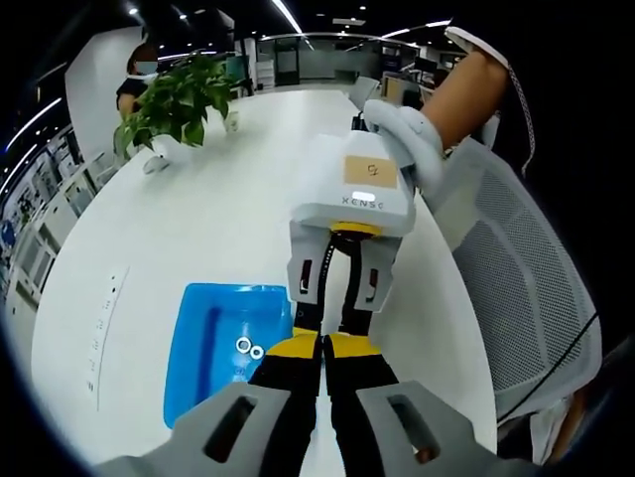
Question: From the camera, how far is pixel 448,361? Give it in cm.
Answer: Roughly 18.3 cm.

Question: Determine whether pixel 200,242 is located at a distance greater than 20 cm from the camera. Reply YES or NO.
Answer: YES.

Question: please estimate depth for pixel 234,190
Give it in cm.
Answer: Roughly 40.3 cm.

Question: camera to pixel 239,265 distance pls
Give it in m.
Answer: Roughly 0.279 m.

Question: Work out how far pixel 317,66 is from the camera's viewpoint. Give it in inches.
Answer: Roughly 185.3 in.

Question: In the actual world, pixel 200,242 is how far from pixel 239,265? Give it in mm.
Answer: Roughly 94 mm.

